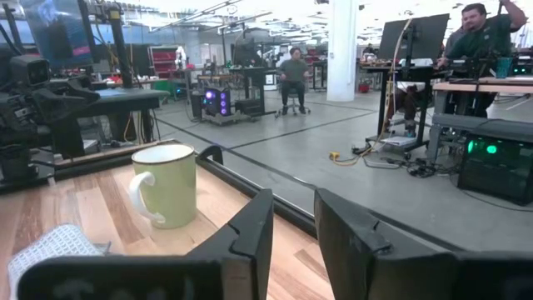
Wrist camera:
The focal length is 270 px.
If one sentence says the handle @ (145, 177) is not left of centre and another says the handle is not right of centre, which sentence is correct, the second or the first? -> The second.
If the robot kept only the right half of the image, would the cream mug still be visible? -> No.
